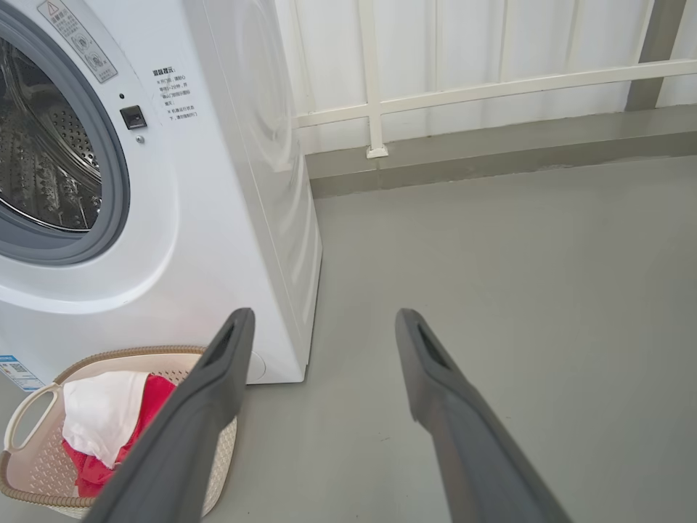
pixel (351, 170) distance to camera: 111.6 cm
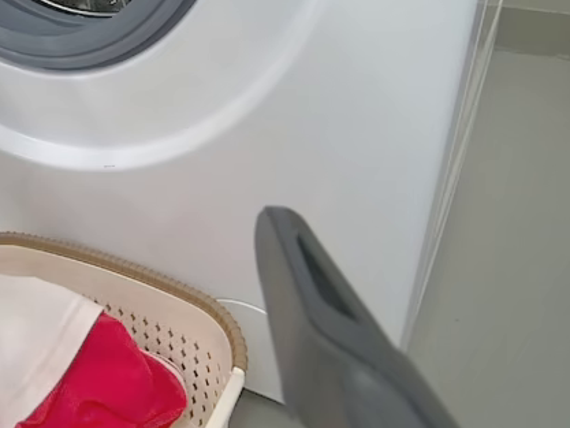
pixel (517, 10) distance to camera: 104.0 cm
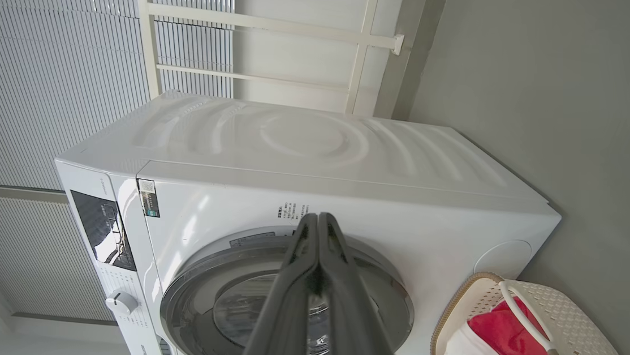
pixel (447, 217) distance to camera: 42.3 cm
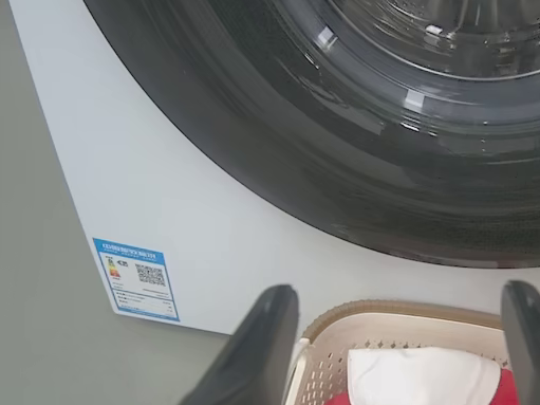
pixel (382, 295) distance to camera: 47.1 cm
